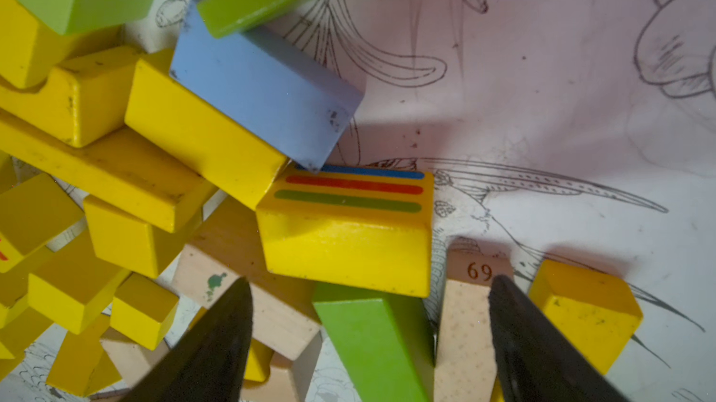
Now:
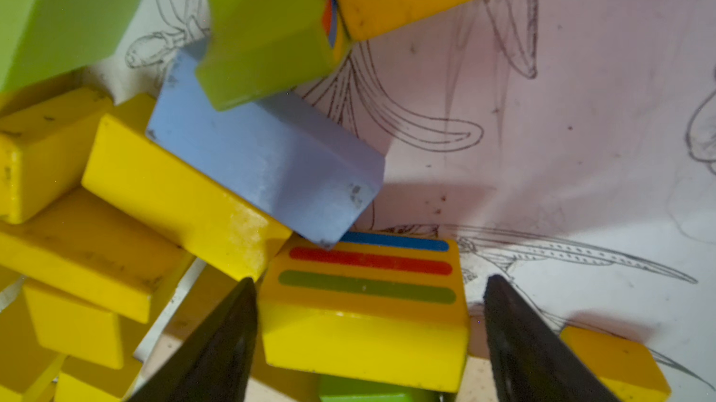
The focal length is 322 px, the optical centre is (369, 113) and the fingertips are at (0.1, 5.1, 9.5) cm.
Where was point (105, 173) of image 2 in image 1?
[141, 111]
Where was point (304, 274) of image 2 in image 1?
[295, 192]
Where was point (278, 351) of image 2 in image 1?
[276, 259]
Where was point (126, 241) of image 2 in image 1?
[157, 167]
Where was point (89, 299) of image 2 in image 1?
[129, 211]
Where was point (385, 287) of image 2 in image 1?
[361, 201]
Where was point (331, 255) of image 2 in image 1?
[320, 180]
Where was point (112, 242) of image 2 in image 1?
[146, 166]
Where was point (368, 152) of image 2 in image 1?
[346, 87]
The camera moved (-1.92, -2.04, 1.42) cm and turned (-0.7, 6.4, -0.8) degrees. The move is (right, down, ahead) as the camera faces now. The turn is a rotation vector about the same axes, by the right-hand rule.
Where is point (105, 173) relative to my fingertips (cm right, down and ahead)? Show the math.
Same point in image 1: (141, 111)
Lens distortion: small
Corrected for the turn = (141, 111) rotated by (0.7, -6.4, 0.8) degrees = (82, 103)
Shift in y = 103 - 173 = -70 px
Pixels from centre = 103 - 113 = -10 px
Depth = (focal length * move down - pixels from centre * move ahead) / shift = (322 * (-2.04) - (-10) * 1.42) / (-70) = (-656.88 - (-14.2)) / (-70) = -642.68 / (-70) = 9.2 cm
Right of the camera = (x - centre x) * depth / focal length = (105 - 369) * 9.2 / 322 = -7.5 cm
Down from the camera = (y - centre y) * depth / focal length = (173 - 113) * 9.2 / 322 = 1.7 cm
From the fingertips = (right, down, depth) - fingertips = (-7.5, 1.7, 9.2) - (0.1, 5.1, 9.5) = (-7.6, -3.4, -0.3) cm
If I closed now, would that point be between the fingertips? no
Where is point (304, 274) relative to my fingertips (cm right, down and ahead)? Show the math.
Same point in image 1: (295, 192)
Lens distortion: small
Corrected for the turn = (295, 192) rotated by (0.7, -6.4, 0.8) degrees = (255, 189)
Shift in y = 189 - 274 = -85 px
Pixels from centre = 189 - 113 = 76 px
Depth = (focal length * move down - pixels from centre * move ahead) / shift = (322 * (-2.04) - 76 * 1.42) / (-85) = (-656.88 - 107.92) / (-85) = -764.8 / (-85) = 9.0 cm
Right of the camera: about -1.8 cm
Down from the camera: about 4.2 cm
From the fingertips = (right, down, depth) - fingertips = (-1.8, 4.2, 9.0) - (0.1, 5.1, 9.5) = (-1.9, -0.9, -0.5) cm
If I closed now, would that point be between the fingertips? yes
